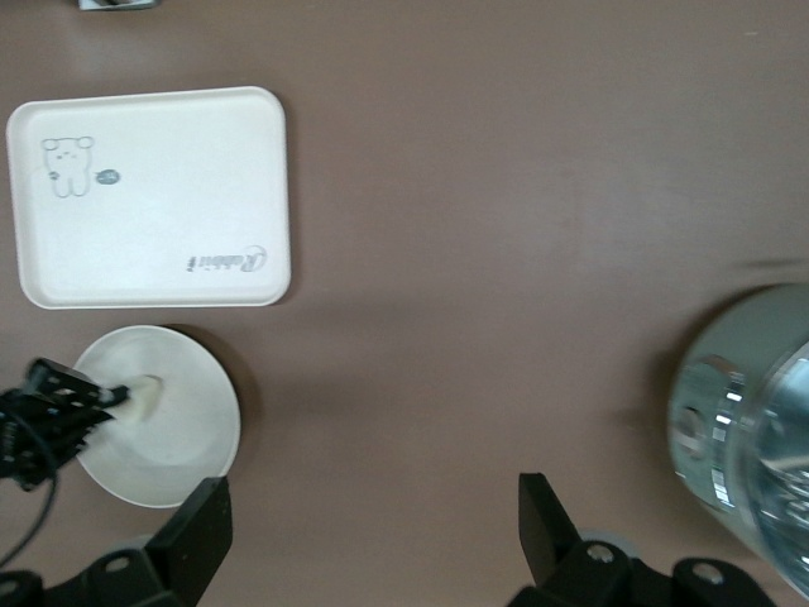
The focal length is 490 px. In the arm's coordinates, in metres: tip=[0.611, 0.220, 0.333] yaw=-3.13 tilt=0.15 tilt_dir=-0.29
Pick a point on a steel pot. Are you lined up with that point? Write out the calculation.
Steel pot: at (759, 443)
Spot straight below the gripper: (439, 340)
Offset right in the image ≈ 0.238 m
Offset up in the image ≈ -0.059 m
Image right, in the arm's axes = (cos(yaw), sin(yaw)) = (cos(-3.13), sin(-3.13)) = (-1.000, -0.012)
Image up, in the arm's axes = (-sin(yaw), cos(yaw)) = (0.012, -1.000)
Move = offset right × image right + offset up × image up = 0.238 × (-1.000, -0.012) + (-0.059) × (0.012, -1.000) = (-0.239, 0.056) m
New position = tip + move = (0.611, 0.220) + (-0.239, 0.056) = (0.372, 0.276) m
Length of the move = √((-0.239)² + 0.056²) = 0.245 m
Lined up (within 0.02 m)? 0.245 ≥ 0.02, so no
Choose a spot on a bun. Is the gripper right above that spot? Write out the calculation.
Bun: at (143, 398)
Spot straight below the gripper: (439, 340)
Offset right in the image ≈ -0.304 m
Offset up in the image ≈ -0.056 m
Image right, in the arm's axes = (cos(yaw), sin(yaw)) = (cos(-3.13), sin(-3.13)) = (-1.000, -0.012)
Image up, in the arm's axes = (-sin(yaw), cos(yaw)) = (0.012, -1.000)
Move = offset right × image right + offset up × image up = -0.304 × (-1.000, -0.012) + (-0.056) × (0.012, -1.000) = (0.303, 0.060) m
New position = tip + move = (0.611, 0.220) + (0.303, 0.060) = (0.914, 0.280) m
Length of the move = √(0.303² + 0.060²) = 0.309 m
Lined up (within 0.02 m)? 0.309 ≥ 0.02, so no
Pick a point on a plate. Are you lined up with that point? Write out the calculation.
Plate: at (183, 431)
Spot straight below the gripper: (439, 340)
Offset right in the image ≈ -0.282 m
Offset up in the image ≈ -0.102 m
Image right, in the arm's axes = (cos(yaw), sin(yaw)) = (cos(-3.13), sin(-3.13)) = (-1.000, -0.012)
Image up, in the arm's axes = (-sin(yaw), cos(yaw)) = (0.012, -1.000)
Move = offset right × image right + offset up × image up = -0.282 × (-1.000, -0.012) + (-0.102) × (0.012, -1.000) = (0.281, 0.105) m
New position = tip + move = (0.611, 0.220) + (0.281, 0.105) = (0.892, 0.325) m
Length of the move = √(0.281² + 0.105²) = 0.300 m
Lined up (within 0.02 m)? 0.300 ≥ 0.02, so no
